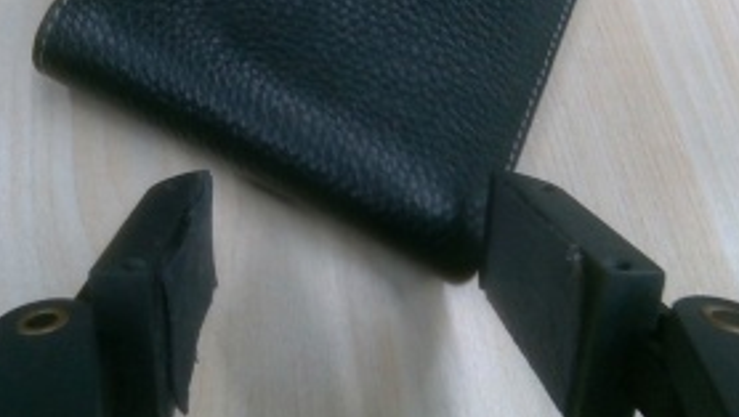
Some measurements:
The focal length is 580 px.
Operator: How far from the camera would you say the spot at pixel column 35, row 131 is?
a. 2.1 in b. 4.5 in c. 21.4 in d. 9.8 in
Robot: b
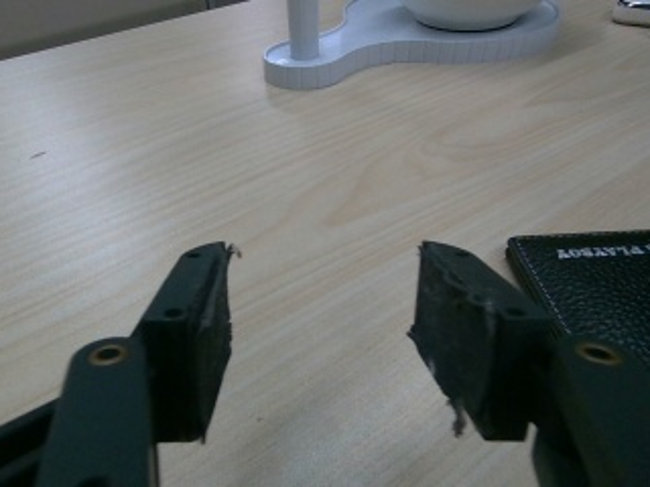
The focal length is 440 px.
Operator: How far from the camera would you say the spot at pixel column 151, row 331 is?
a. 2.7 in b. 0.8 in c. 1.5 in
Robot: a
